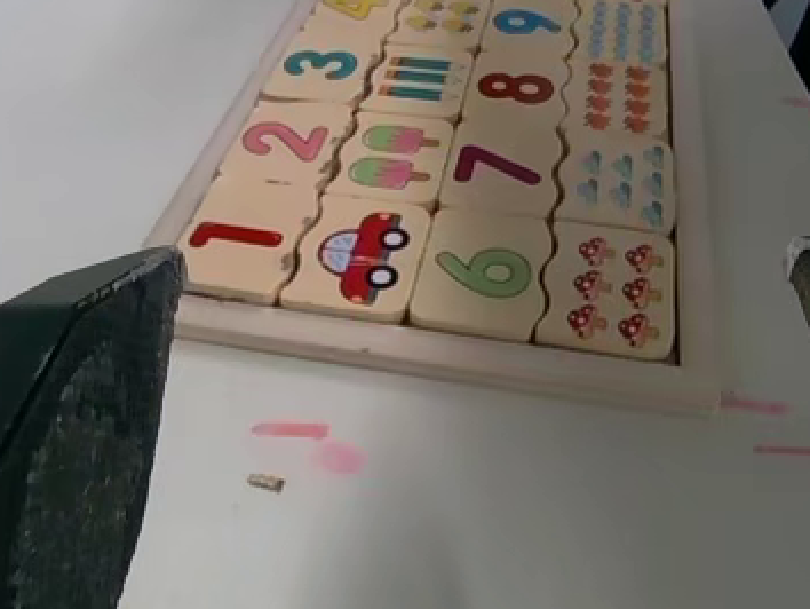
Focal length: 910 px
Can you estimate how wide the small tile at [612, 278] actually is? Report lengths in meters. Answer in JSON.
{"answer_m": 0.028}

